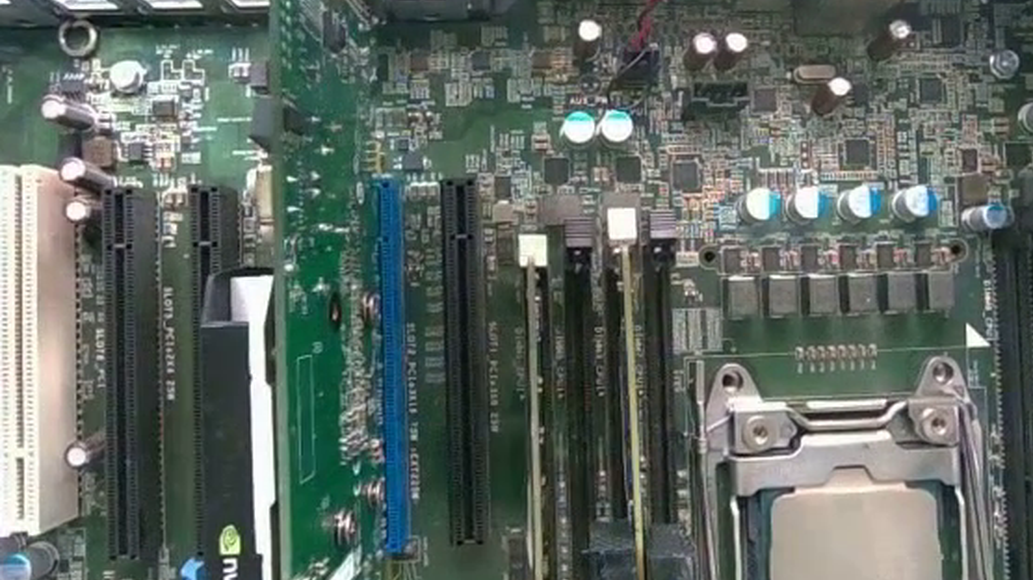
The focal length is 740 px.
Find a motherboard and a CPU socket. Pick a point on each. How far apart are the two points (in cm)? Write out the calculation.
Motherboard: at (744, 132), depth ≈ 19.3 cm
CPU socket: at (859, 543), depth ≈ 18.4 cm
Offset in the image plane ≈ 10.8 cm
Depth offset = 19.3 - 18.4 = 0.9 cm
Distance = √(offset in the image plane² + depth offset²) = √(10.8² + 0.9²) = 10.8 cm
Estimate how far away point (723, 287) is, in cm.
18.9
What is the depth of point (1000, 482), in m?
0.19
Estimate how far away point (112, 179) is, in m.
0.18
